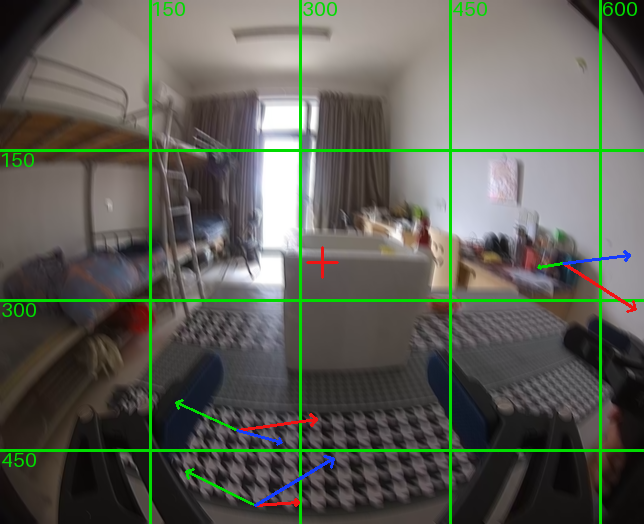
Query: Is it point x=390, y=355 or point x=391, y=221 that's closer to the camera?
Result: Point x=390, y=355.
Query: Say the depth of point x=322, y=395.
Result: About 274 mm.
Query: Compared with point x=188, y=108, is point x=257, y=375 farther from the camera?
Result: No.
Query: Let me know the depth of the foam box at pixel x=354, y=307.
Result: About 285 mm.
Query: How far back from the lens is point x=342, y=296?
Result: About 279 mm.
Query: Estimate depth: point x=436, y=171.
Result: About 2231 mm.
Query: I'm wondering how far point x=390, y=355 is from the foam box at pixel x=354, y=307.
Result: About 95 mm.
